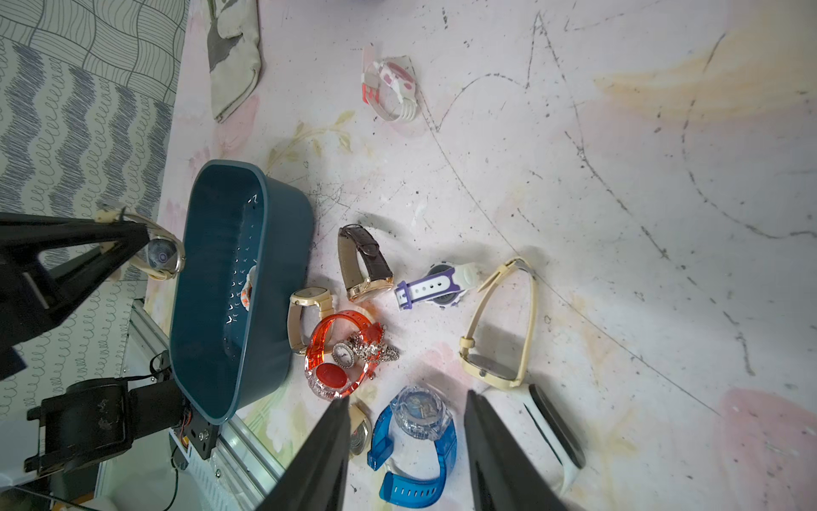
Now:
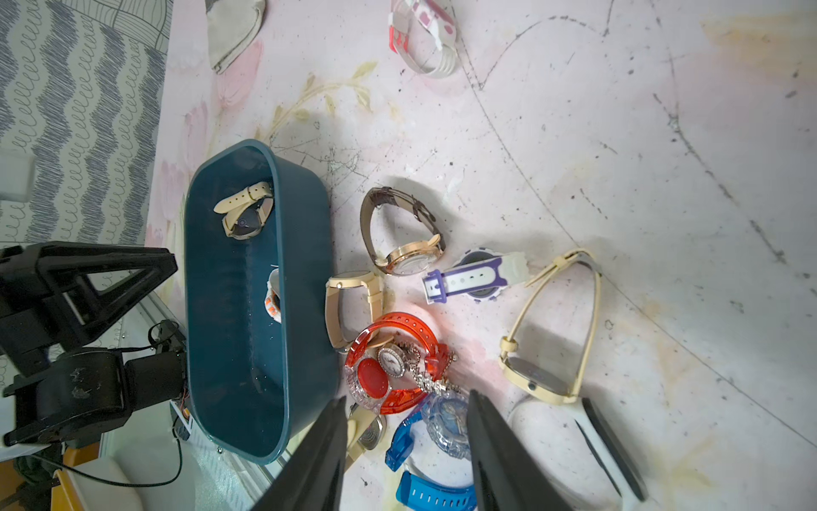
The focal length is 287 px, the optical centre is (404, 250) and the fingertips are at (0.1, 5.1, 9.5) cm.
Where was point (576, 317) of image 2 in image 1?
[522, 315]
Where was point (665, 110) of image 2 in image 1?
[574, 144]
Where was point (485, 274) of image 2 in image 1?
[442, 282]
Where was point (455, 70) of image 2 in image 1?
[416, 116]
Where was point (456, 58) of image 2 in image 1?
[417, 107]
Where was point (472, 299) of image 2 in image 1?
[438, 306]
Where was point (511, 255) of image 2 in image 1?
[463, 265]
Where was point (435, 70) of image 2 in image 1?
[400, 117]
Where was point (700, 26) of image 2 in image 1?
[592, 81]
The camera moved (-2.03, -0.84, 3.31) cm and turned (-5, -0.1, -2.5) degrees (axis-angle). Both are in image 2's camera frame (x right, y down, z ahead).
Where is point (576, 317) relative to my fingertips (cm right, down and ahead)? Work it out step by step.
In image 1: (522, 315)
Lens distortion: small
Without the rotation = (522, 315) rotated by (5, 0.1, 2.5) degrees = (518, 294)
Parallax in x = 518 - 576 = -58 px
Pixels from centre = 518 - 404 = 114 px
Depth = (focal length * move right - pixels from centre * move ahead) / parallax = (287 * (-2.03) - 114 * 3.31) / (-58) = (-582.61 - 377.34) / (-58) = -959.95 / (-58) = 16.6 cm
Right of the camera ~ 10.0 cm
Down from the camera ~ 3.7 cm
From the fingertips = (right, down, depth) - fingertips = (10.0, 3.7, 16.6) - (0.1, 5.1, 9.5) = (9.9, -1.4, 7.1) cm
Between the fingers? no
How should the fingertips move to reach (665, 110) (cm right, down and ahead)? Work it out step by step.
In image 1: (574, 144)
Lens distortion: small
Without the rotation = (574, 144) rotated by (5, 0.1, 2.5) degrees = (586, 122)
Parallax in x = 586 - 665 = -79 px
Pixels from centre = 586 - 404 = 182 px
Depth = (focal length * move right - pixels from centre * move ahead) / parallax = (287 * (-2.03) - 182 * 3.31) / (-79) = (-582.61 - 602.42) / (-79) = -1185.03 / (-79) = 15.0 cm
Right of the camera ~ 13.7 cm
Down from the camera ~ -6.8 cm
From the fingertips = (right, down, depth) - fingertips = (13.7, -6.8, 15.0) - (0.1, 5.1, 9.5) = (13.6, -11.9, 5.5) cm
Between the fingers? no
